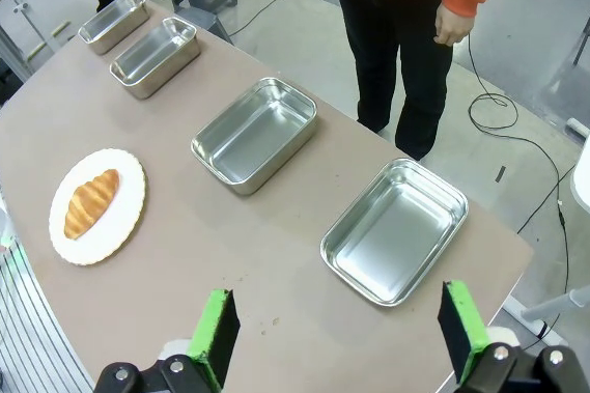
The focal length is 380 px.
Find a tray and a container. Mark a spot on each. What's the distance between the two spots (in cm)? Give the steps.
Tray: pixel (386, 242), depth ≈ 51.3 cm
Container: pixel (130, 13), depth ≈ 76.8 cm
Gap in the image plane ≈ 75.3 cm
Depth gap = 76.8 − 51.3 = 25.5 cm
Total distance = √(gap in the image plane² + depth gap²) = √(75.3² + 25.5²) = 79.5 cm
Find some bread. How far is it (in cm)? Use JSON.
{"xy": [93, 197], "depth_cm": 56.1}
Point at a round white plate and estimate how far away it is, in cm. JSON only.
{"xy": [114, 226], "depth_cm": 55.6}
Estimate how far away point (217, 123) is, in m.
0.58
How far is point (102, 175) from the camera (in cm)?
58.8
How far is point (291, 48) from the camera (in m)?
1.96
